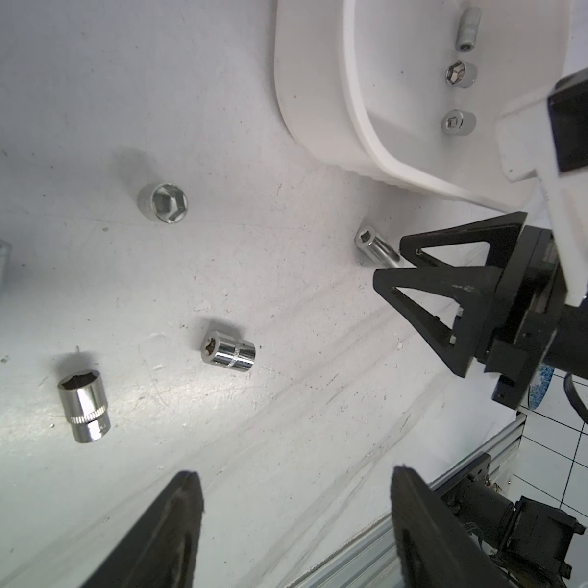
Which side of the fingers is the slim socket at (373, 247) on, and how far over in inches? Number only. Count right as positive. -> 2.6
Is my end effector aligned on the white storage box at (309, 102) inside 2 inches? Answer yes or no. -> No.
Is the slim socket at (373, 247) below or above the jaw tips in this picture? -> Above.
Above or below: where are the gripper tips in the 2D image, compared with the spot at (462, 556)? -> Above.
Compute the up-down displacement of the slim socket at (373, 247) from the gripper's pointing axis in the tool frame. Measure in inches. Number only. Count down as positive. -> -0.2
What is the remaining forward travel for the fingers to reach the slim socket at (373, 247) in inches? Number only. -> 6.7
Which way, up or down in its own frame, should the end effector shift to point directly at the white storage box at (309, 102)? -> up
